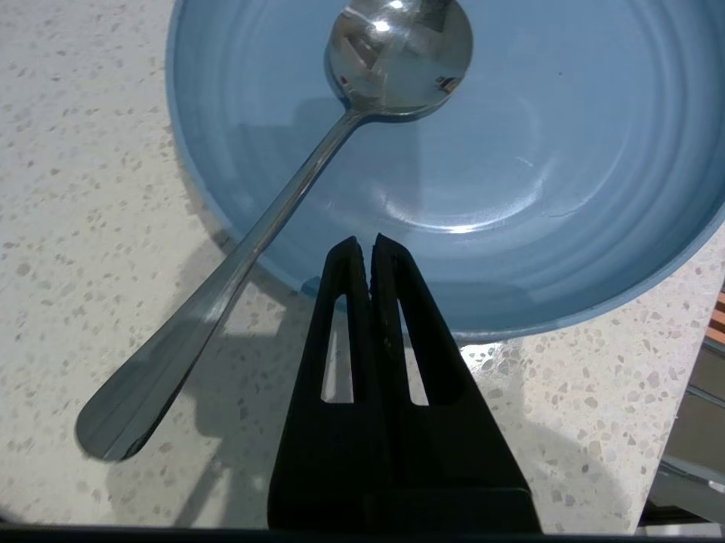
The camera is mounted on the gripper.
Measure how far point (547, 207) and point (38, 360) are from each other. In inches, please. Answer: About 7.3 inches.
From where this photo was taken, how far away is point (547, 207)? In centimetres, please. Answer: Its depth is about 17.7 centimetres.
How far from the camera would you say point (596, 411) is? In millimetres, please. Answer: The depth is 169 millimetres.
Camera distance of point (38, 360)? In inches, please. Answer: Point (38, 360) sits about 6.3 inches away.
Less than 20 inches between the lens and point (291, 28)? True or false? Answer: true
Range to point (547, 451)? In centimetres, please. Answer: Roughly 16.6 centimetres.
